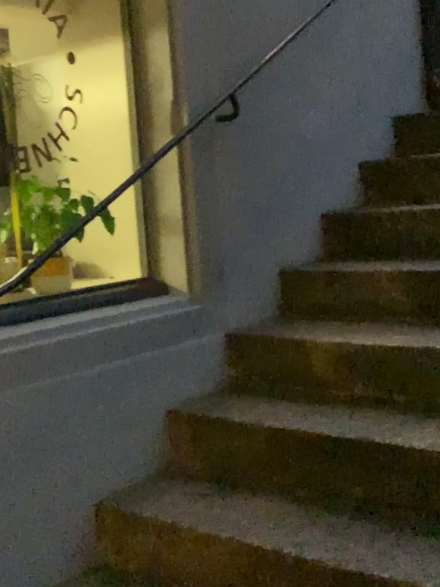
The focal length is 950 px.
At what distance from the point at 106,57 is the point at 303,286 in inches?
40.6

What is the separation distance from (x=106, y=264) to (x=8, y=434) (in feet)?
3.10

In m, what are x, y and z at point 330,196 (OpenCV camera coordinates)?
(0.42, -0.37, 3.66)

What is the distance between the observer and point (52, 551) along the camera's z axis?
99.9 inches

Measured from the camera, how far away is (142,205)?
3047mm

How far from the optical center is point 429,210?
3364mm

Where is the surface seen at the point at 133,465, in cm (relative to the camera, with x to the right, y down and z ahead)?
(-25, 49, 280)

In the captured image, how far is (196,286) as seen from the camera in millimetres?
3034

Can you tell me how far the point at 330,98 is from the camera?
367 cm

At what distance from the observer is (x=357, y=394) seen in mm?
2761

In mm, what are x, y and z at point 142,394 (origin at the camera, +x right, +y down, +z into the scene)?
(-228, 293, 2830)

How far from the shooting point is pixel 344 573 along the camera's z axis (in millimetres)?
2113

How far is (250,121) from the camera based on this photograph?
3.24m

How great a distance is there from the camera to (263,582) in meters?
2.24
